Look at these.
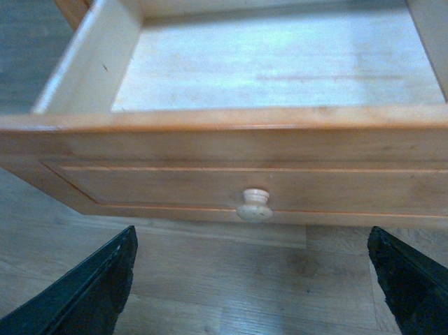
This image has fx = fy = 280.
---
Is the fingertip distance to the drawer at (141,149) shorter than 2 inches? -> Nope.
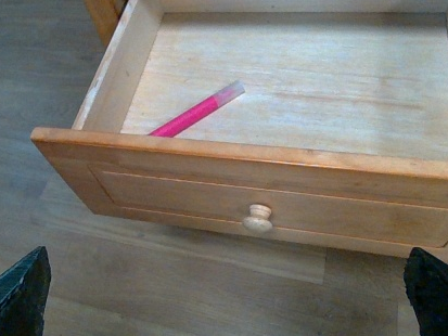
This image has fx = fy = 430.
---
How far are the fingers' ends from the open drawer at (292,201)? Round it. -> Approximately 10 inches.
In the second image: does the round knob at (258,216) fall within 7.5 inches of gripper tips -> Nope.
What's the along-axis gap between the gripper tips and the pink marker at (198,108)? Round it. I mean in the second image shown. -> Approximately 14 inches.
